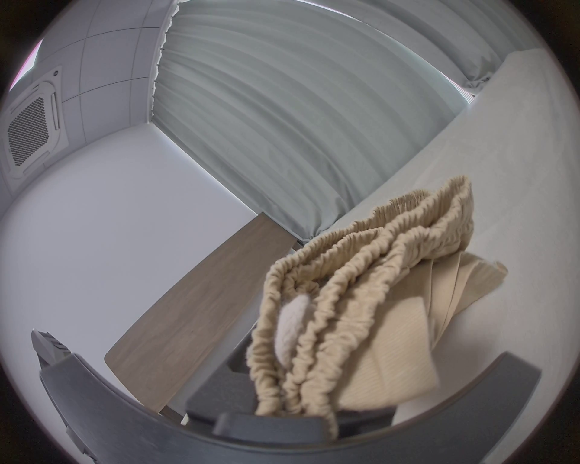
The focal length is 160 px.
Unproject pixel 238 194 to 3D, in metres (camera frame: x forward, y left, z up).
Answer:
(1.311, 0.439, 0.332)

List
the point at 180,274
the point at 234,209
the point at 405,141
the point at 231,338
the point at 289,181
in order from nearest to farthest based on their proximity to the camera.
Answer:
1. the point at 405,141
2. the point at 231,338
3. the point at 180,274
4. the point at 289,181
5. the point at 234,209

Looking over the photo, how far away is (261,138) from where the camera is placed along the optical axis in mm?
985

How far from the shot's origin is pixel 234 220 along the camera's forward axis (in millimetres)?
1226

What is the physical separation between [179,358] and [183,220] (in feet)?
2.927

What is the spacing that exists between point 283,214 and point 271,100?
82.8 cm

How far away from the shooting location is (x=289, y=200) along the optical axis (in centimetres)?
117.4

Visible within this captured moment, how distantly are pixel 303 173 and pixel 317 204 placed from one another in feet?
0.760

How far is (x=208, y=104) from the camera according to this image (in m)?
0.965

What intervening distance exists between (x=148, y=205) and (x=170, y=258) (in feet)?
1.613

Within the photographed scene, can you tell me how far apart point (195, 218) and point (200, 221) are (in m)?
0.050

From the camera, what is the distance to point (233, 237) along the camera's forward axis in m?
1.085

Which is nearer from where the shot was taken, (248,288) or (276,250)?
(248,288)

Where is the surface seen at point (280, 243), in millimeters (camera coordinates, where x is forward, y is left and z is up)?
(1229, 65, -83)

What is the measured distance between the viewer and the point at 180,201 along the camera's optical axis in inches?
42.40

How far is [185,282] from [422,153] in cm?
139.4

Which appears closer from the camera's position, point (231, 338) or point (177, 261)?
point (231, 338)

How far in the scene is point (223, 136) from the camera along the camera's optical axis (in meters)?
1.089

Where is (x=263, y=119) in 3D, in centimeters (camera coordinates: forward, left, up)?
(87.4, 16.4, 73.2)

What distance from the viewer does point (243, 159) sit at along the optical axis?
3.727 ft

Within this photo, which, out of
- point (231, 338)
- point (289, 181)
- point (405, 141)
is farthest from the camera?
point (289, 181)

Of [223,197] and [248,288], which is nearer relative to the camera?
[248,288]

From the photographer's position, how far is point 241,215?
4.218ft
